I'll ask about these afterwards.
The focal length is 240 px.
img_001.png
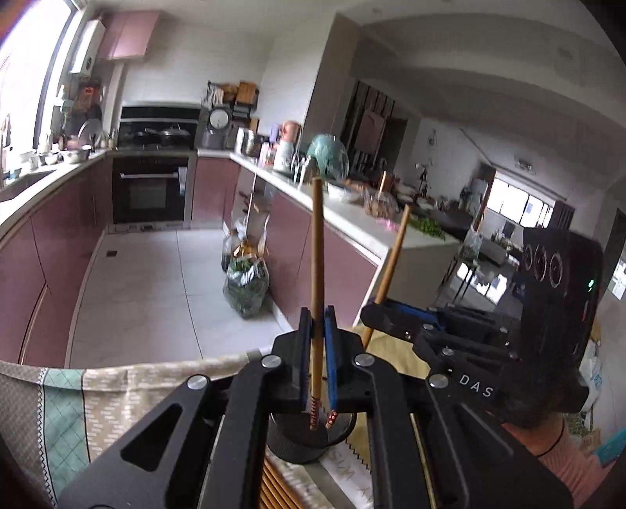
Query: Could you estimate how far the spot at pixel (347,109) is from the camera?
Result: Its depth is about 3.1 m.
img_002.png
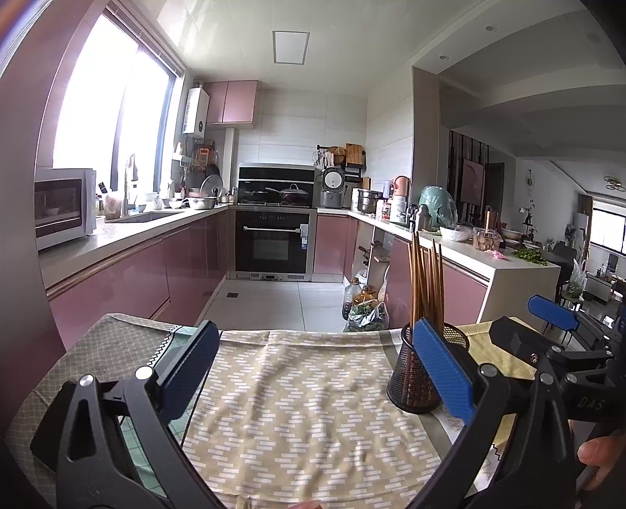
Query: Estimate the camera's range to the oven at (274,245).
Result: I'd say 2.5 m.
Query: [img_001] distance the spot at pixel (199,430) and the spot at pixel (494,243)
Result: Best guess: 4.9 m.
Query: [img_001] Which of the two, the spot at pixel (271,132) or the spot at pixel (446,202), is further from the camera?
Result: The spot at pixel (446,202), it's more distant.
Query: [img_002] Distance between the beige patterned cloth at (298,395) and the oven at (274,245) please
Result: 2.3 m
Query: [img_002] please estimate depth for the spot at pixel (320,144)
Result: 2.8 m or so.
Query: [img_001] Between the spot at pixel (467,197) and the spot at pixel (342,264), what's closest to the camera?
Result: Closer: the spot at pixel (342,264)
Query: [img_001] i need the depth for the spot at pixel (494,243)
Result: Maybe 3.6 m.
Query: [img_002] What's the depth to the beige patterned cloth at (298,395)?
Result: Maybe 0.3 m.
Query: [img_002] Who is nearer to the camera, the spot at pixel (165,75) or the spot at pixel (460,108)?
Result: The spot at pixel (165,75) is in front.
